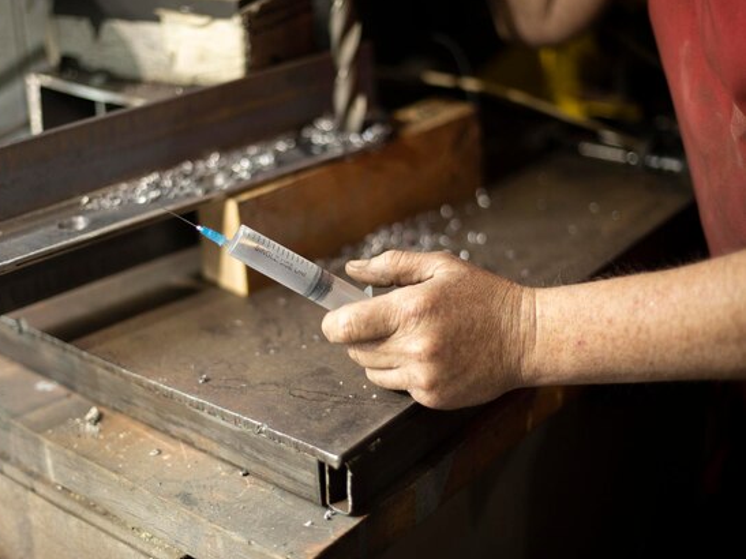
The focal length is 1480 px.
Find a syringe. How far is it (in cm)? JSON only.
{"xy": [284, 266], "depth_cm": 99.4}
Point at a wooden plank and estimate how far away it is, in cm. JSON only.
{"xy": [352, 192], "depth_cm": 121.9}
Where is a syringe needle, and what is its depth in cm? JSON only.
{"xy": [202, 229], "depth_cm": 99.6}
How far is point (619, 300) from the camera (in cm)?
96.3
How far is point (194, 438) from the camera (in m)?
1.034
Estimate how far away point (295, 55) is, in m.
1.263
